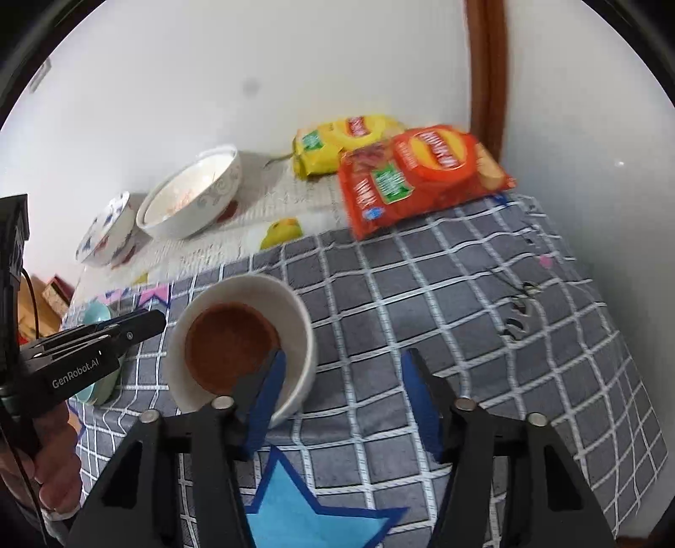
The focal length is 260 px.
<question>Which lies at the greater depth: the spot at 495,283 or the spot at 391,418? Tell me briefly.</question>
<answer>The spot at 495,283 is further away.</answer>
<question>Give the depth of the spot at 196,242 relative to the camera. Tell me briefly.</question>
<answer>It's 32.3 centimeters away.</answer>
<question>I need the actual distance from the spot at 211,356 to the spot at 328,483, not the on-screen one. Tell me briefly.</question>
<answer>Roughly 13.0 centimeters in a straight line.</answer>
<question>Of the spot at 328,483 and the spot at 419,368, which is a longer way from the camera? Tell me briefly.</question>
<answer>The spot at 328,483, it's more distant.</answer>
